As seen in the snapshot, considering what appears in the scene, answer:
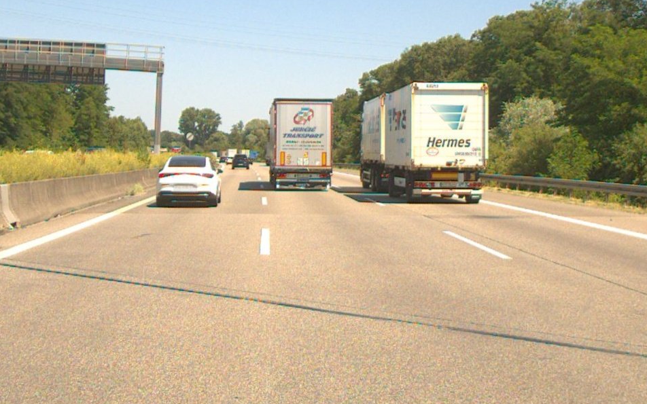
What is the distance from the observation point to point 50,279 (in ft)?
42.8

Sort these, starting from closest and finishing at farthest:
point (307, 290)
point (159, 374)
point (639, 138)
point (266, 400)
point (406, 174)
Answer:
1. point (266, 400)
2. point (159, 374)
3. point (307, 290)
4. point (406, 174)
5. point (639, 138)

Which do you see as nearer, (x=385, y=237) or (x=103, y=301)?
(x=103, y=301)

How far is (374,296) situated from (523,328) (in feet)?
8.12

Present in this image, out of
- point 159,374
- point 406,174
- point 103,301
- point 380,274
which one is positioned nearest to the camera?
point 159,374

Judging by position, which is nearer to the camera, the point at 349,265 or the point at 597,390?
the point at 597,390

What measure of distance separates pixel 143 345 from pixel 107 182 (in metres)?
29.6

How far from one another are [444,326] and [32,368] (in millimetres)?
3806

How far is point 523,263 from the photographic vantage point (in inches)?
623

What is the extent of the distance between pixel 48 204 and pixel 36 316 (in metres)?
16.7

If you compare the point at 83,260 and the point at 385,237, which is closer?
the point at 83,260

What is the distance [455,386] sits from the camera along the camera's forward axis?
7324 mm

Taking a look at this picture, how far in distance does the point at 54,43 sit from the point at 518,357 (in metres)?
70.4

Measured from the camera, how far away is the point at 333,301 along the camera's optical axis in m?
11.5

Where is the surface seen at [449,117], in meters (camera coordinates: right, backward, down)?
(4.03, -35.15, -2.59)

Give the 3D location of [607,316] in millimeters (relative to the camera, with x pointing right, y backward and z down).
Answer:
(2757, -10838, 1056)

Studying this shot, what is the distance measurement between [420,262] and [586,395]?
28.0 ft

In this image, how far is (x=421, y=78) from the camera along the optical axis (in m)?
35.0

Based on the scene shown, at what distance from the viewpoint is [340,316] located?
34.2 ft

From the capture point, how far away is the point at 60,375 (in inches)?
294

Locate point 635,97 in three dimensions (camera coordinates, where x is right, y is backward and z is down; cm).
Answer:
(1382, -4915, -445)

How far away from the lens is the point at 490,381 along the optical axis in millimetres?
7499

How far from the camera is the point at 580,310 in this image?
11.0 meters
